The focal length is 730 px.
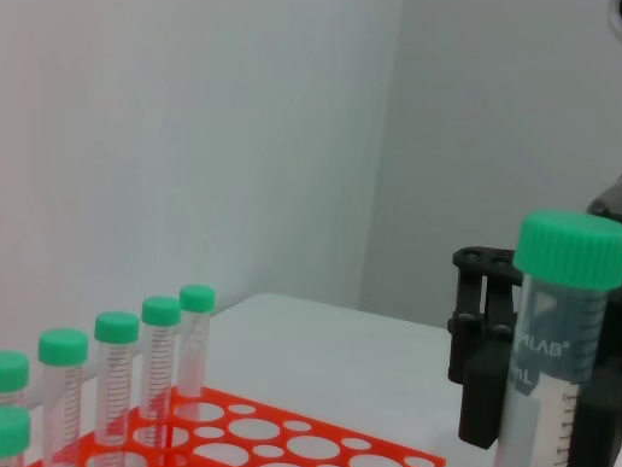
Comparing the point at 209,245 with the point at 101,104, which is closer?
the point at 101,104

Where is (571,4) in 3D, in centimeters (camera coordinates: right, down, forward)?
(36.7, -32.2, 104.5)

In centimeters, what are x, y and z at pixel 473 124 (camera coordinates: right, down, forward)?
(24.3, -16.3, 110.6)

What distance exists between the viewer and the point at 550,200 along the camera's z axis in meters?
1.085

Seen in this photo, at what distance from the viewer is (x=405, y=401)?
55.6 cm

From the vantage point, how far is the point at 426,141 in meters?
1.130

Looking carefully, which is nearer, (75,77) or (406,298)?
(75,77)

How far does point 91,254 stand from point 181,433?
190 mm

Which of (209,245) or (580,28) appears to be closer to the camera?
(209,245)

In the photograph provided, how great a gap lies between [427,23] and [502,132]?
0.648ft

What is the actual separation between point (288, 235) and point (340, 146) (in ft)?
0.560

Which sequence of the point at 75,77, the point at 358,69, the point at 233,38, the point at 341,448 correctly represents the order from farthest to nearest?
the point at 358,69, the point at 233,38, the point at 75,77, the point at 341,448

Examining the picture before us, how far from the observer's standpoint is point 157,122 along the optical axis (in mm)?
573

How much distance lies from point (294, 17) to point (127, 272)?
34.4 centimetres

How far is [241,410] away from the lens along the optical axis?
408 millimetres

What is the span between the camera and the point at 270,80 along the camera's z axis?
74.0 cm

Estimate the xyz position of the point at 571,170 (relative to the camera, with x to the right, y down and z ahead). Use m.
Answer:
(0.379, -0.091, 1.072)

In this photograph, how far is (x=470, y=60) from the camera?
1096mm

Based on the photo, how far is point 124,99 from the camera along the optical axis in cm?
53.0

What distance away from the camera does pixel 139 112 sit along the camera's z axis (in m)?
0.549

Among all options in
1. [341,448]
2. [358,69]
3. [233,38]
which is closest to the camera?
[341,448]

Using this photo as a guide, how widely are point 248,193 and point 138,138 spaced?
198 mm

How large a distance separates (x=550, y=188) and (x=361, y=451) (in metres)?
0.800
